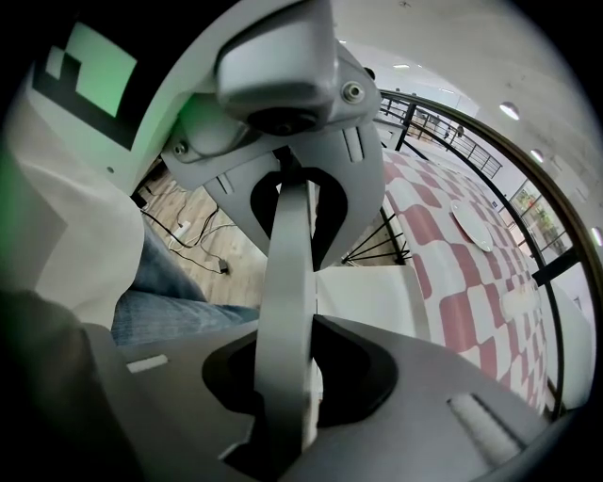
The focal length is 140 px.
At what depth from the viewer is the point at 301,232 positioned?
0.235ft

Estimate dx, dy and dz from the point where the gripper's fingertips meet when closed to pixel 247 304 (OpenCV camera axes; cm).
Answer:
(-32.9, 32.4, 69.9)

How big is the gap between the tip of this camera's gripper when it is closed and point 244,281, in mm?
886

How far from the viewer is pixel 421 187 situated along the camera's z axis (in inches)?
10.80

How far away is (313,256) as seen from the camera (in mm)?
122

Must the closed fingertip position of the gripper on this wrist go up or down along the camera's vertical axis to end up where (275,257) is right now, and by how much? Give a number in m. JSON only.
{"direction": "up", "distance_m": 0.047}

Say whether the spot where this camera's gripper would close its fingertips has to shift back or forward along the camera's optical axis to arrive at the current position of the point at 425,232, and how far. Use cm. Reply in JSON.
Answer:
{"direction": "forward", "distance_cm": 10.1}

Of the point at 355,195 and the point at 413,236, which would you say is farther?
the point at 413,236

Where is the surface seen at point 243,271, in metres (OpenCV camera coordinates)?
(-0.398, 0.193, 0.922)

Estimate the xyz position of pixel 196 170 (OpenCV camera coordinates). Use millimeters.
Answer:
(-70, -48, 75)

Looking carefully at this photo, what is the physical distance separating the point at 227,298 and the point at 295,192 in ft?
3.13

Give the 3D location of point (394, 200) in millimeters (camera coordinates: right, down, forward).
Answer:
(209, -98, 282)

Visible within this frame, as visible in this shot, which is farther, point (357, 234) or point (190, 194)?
point (190, 194)

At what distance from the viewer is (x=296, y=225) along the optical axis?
2.93 inches

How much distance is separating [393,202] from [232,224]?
1.18m

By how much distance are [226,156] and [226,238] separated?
114.0cm

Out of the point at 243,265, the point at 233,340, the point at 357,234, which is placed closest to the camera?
the point at 233,340

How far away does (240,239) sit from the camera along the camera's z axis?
106.1 centimetres

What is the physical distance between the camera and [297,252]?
0.07 metres

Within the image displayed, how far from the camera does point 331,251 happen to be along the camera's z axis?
0.12 m

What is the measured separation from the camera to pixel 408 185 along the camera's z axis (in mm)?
272

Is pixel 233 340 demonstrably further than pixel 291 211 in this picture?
No

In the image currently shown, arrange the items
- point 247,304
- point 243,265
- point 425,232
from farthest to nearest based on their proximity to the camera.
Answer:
point 243,265
point 247,304
point 425,232

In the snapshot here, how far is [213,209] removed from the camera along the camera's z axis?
1.23m

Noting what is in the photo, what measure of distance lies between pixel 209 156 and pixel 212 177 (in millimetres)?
24

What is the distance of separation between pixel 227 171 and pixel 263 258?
0.94m

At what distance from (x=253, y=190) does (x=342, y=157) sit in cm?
6.1
